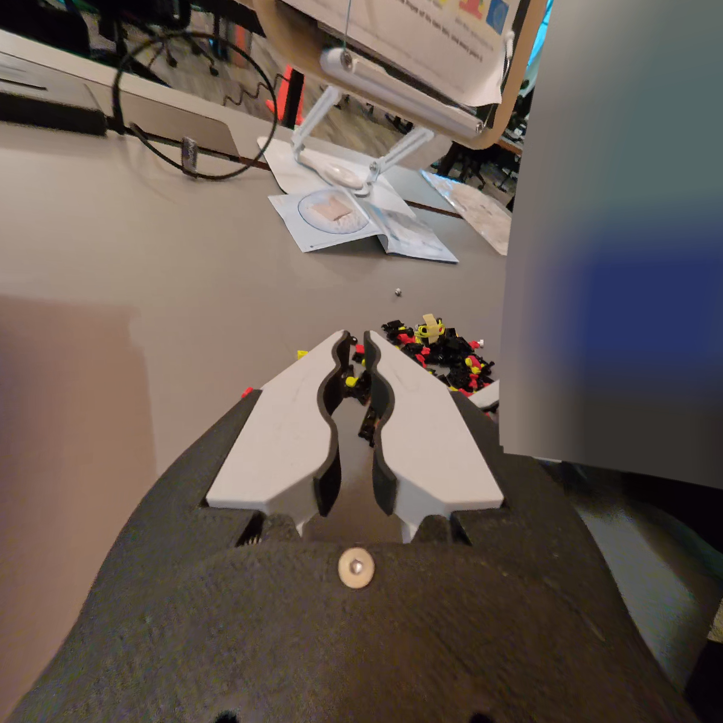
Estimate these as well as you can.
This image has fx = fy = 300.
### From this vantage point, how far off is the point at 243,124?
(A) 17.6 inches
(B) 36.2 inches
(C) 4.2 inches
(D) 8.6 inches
A

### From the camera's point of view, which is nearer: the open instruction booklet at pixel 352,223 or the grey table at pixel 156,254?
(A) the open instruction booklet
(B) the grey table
B

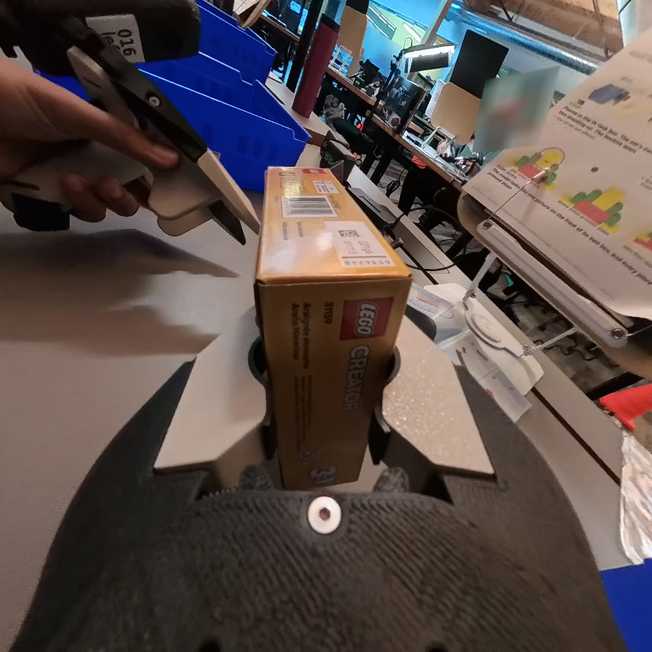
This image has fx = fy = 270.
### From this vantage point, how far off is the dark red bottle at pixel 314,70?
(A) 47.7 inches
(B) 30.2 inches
B

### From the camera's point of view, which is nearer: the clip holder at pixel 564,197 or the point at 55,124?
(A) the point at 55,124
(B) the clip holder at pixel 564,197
A

